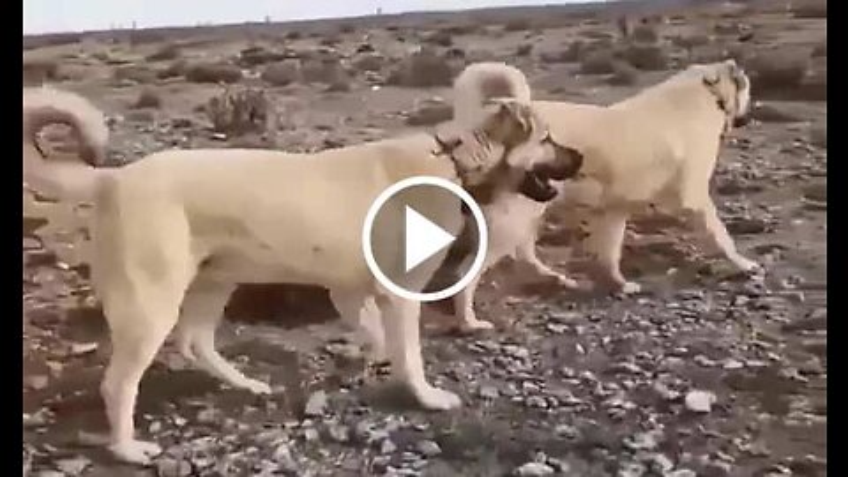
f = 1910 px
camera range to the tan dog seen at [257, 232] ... 4.31 meters.
